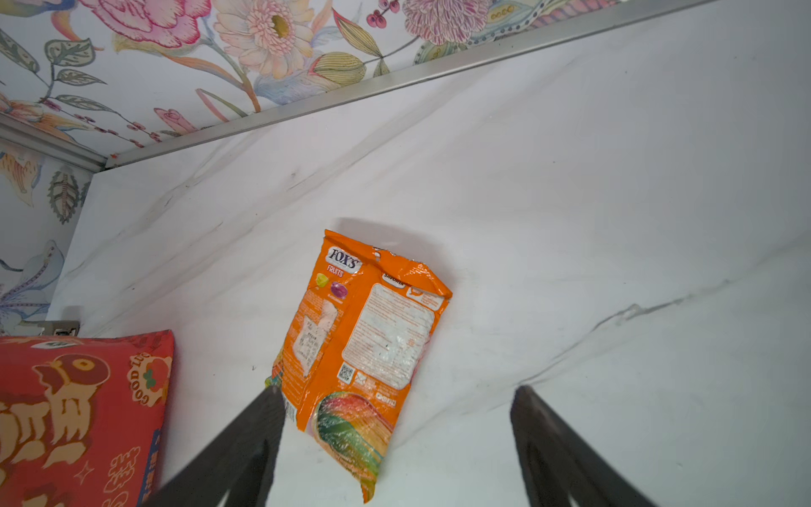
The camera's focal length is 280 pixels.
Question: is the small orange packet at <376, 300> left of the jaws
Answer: yes

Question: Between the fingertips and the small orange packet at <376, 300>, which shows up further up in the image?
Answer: the small orange packet at <376, 300>

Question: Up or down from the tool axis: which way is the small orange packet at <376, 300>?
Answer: down

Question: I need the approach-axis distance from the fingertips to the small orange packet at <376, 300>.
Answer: about 12.6 centimeters

